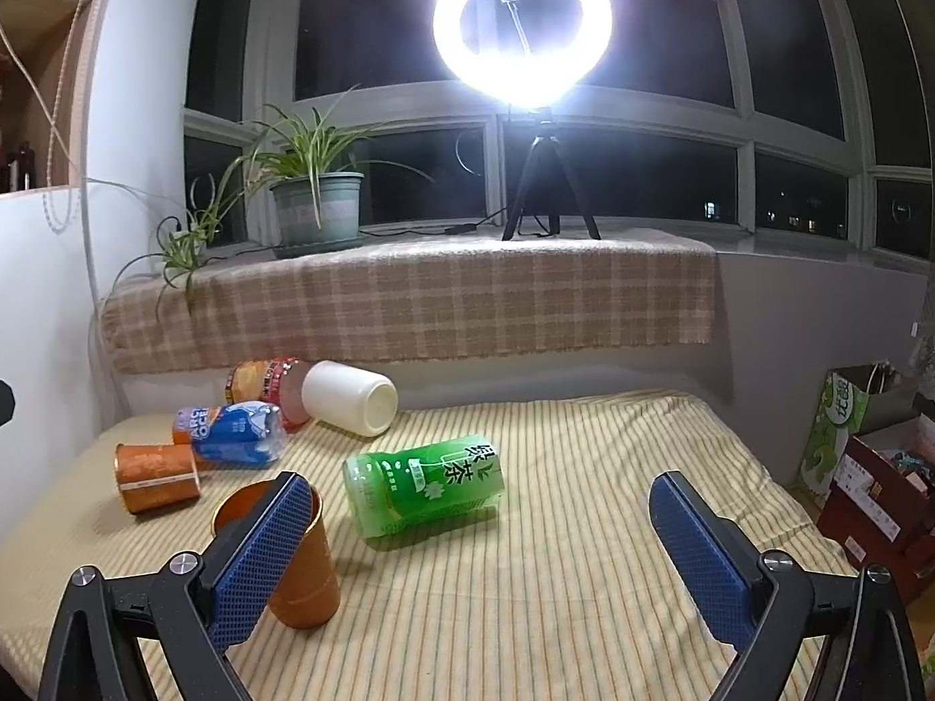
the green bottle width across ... 6 cm
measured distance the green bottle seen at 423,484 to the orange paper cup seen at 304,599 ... 12 cm
